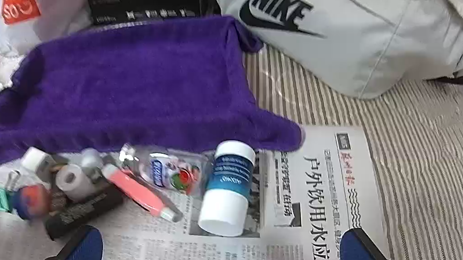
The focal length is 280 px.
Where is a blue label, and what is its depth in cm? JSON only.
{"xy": [228, 183], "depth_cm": 21.7}
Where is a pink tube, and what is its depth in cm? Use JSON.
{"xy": [140, 192], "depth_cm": 23.8}
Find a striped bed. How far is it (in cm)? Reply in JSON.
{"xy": [443, 158], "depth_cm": 26.4}
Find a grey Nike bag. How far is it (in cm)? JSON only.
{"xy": [342, 8], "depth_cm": 25.7}
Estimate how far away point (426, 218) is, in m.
0.220
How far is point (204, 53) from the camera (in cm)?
37.2
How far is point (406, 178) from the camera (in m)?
0.250
